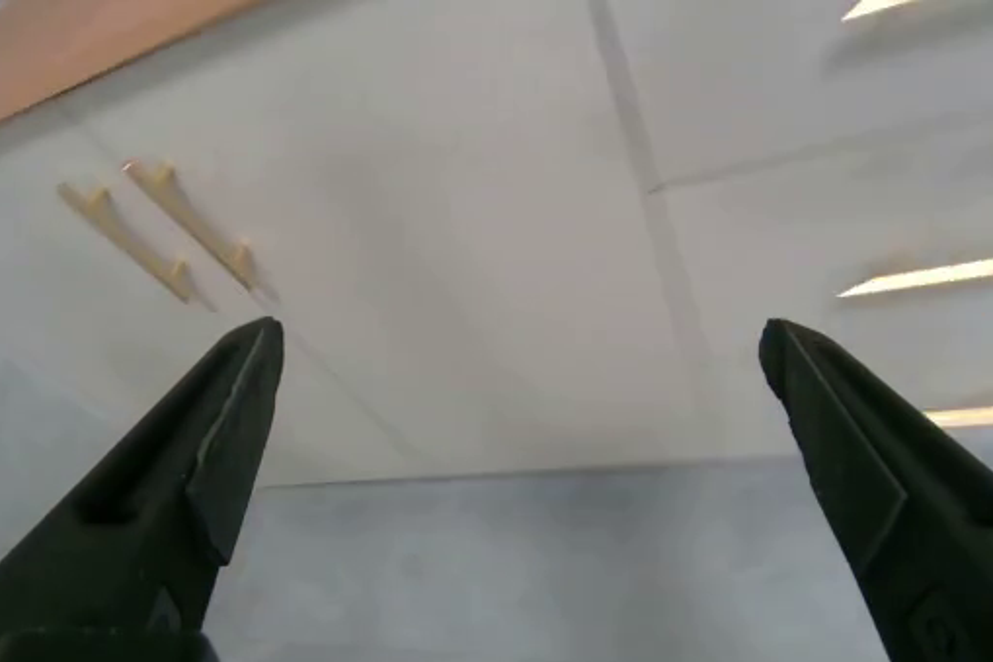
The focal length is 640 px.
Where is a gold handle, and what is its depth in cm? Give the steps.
Position in the image: (94, 206)
Edge pixels: (87, 197), (190, 290)
Size in the image = √((190 − 87)² + (290 − 197)²) = 139 px
Physical size ≈ 12.1 cm
Depth = focal length × physical size / size in the image = 640 × 12.1 / 139 = 55.7 cm
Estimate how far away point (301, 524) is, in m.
1.17
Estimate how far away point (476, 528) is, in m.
1.02
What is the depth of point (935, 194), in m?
0.43
